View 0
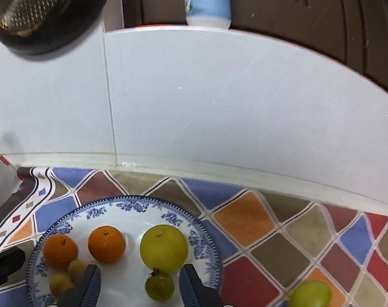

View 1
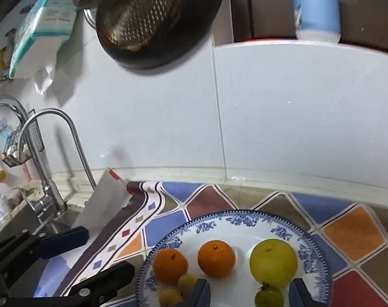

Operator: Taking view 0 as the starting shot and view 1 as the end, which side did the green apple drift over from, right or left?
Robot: left
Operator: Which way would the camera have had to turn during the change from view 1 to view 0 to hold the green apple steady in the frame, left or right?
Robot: left
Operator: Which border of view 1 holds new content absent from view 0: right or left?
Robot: left
